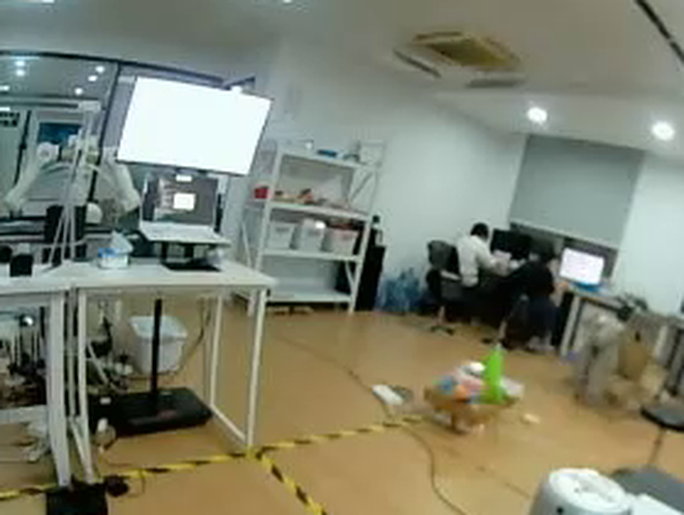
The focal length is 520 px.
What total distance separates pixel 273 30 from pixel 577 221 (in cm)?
365.9

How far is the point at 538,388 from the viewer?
3576 millimetres

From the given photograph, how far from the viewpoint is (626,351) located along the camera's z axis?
330.4cm

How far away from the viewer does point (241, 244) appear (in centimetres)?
489.0

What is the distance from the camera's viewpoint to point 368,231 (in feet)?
17.08

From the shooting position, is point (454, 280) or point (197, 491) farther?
point (454, 280)

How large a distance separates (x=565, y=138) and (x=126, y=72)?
4.80 m

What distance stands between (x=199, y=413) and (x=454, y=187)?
165.58 inches

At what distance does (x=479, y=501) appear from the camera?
1.91m

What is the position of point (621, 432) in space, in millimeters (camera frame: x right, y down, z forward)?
(1828, 1112, 2912)

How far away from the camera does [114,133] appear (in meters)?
5.11

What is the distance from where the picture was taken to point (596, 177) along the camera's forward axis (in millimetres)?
4982

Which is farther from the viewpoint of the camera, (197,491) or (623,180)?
(623,180)

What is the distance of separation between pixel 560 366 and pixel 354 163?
9.076 ft

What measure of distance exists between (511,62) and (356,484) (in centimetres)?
362.3

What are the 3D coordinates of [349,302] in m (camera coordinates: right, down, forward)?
(0.075, 0.451, 5.192)

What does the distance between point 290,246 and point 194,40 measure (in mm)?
2631

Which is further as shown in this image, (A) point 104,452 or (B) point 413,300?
(B) point 413,300

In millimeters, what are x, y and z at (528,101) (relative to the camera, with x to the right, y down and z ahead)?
(1670, -1586, 4684)

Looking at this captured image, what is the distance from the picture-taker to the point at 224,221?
5.13m

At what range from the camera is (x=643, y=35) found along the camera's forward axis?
107.58 inches

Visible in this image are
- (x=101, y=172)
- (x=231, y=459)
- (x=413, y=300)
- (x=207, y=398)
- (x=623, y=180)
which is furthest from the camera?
(x=413, y=300)

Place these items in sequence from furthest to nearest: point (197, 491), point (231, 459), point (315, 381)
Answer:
point (315, 381), point (231, 459), point (197, 491)
